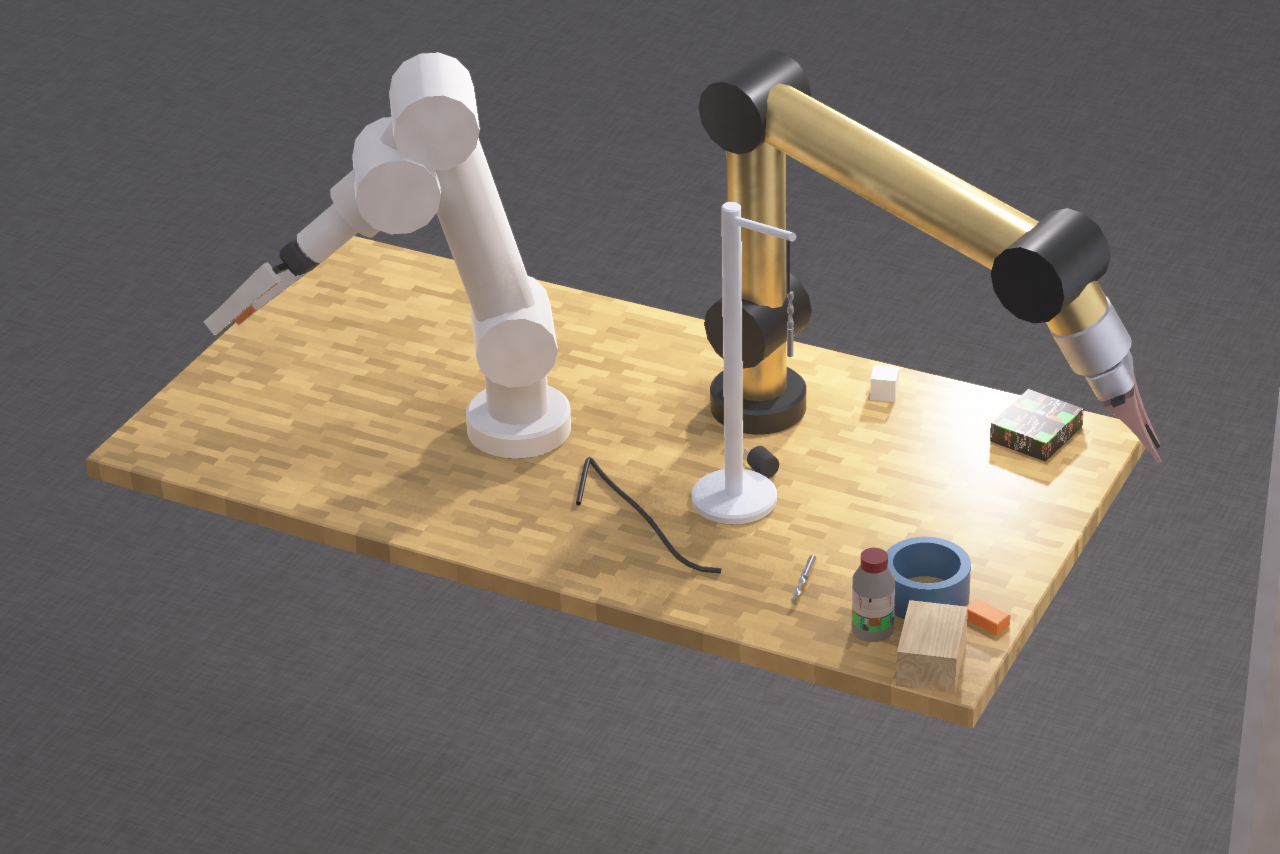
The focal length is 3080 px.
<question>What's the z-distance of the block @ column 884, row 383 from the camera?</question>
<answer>In camera coordinates, the block @ column 884, row 383 has a depth of 3.79 meters.</answer>
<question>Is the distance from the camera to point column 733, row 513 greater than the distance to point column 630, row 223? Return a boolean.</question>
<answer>false</answer>
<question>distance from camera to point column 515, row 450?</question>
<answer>Seen from the camera, point column 515, row 450 lies at a depth of 3.71 meters.</answer>
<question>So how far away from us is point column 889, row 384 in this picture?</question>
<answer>The estimated depth of point column 889, row 384 from the camera is 3.79 meters.</answer>
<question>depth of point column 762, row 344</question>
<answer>Point column 762, row 344 lies at roughly 3.67 meters from the camera.</answer>
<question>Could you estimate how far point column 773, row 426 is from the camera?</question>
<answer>The camera is separated from point column 773, row 426 by 3.75 meters.</answer>
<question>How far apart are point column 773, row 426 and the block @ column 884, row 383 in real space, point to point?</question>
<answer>The real-world distance between point column 773, row 426 and the block @ column 884, row 383 is approximately 0.16 meters.</answer>
